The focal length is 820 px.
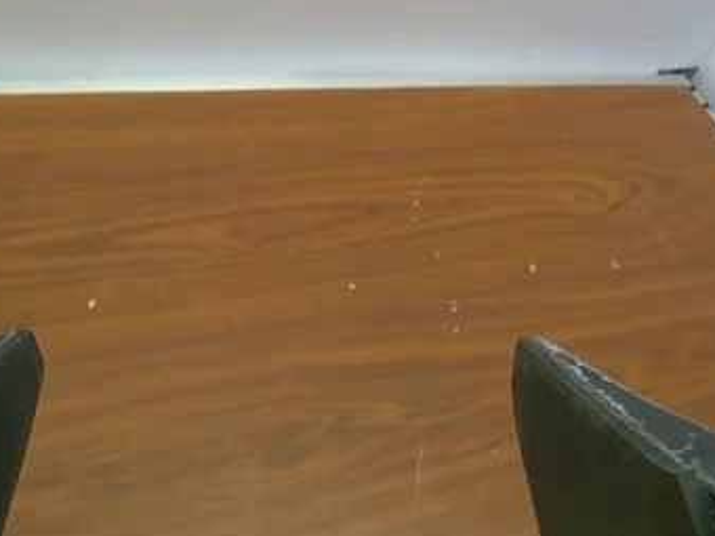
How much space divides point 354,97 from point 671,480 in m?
0.698

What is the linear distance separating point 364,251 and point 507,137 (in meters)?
0.232

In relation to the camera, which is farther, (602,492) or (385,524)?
(385,524)

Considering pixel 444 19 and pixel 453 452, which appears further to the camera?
pixel 444 19

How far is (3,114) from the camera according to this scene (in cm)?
62.0

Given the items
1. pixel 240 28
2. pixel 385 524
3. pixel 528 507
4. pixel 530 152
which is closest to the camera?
pixel 385 524

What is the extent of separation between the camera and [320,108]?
0.737m

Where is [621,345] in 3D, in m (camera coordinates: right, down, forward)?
(0.211, 0.061, 0.671)

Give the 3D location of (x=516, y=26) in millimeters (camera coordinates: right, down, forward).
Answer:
(164, -250, 841)

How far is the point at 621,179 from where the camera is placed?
807 mm

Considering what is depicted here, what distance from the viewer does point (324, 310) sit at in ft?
1.973

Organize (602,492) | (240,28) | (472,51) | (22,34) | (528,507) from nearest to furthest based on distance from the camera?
(602,492), (528,507), (22,34), (240,28), (472,51)

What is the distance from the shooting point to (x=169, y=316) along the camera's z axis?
55.7 centimetres

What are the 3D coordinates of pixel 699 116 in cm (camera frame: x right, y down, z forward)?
(38.3, -17.1, 92.6)

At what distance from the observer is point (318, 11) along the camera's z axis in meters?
0.732

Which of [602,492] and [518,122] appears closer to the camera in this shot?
[602,492]

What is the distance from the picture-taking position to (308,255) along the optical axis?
628 mm

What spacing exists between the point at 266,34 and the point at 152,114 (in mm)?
137

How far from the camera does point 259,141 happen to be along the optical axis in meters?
0.686

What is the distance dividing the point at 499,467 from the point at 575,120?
420mm

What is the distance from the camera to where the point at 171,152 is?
64.8cm

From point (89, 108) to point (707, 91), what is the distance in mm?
750

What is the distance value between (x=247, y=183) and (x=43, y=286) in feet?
0.607
